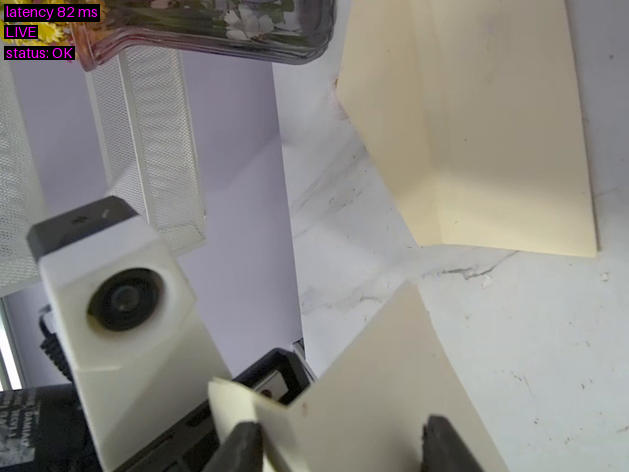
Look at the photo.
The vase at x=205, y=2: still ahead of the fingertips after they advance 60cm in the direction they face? no
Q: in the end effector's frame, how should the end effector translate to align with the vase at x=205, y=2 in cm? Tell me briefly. Slide 11.7cm to the left and 8.2cm up.
